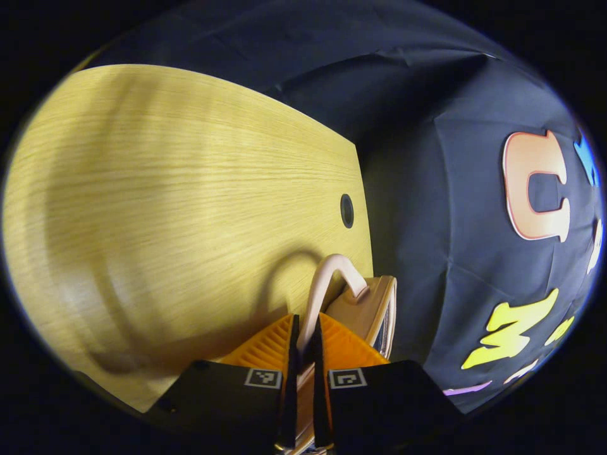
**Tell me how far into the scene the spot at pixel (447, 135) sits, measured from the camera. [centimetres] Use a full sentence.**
The range from the camera to the spot at pixel (447, 135) is 27.5 cm.

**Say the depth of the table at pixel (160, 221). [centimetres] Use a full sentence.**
From the lens, the table at pixel (160, 221) is about 7.4 cm away.

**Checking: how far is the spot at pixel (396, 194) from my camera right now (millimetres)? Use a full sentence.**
The estimated depth of the spot at pixel (396, 194) from the camera is 368 mm.

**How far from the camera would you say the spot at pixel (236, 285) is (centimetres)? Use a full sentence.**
From the lens, the spot at pixel (236, 285) is about 11.0 cm away.

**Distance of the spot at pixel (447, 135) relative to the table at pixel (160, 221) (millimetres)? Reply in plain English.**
Straight-line distance, the table at pixel (160, 221) to the spot at pixel (447, 135): 444 mm.

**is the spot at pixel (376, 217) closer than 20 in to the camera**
Yes

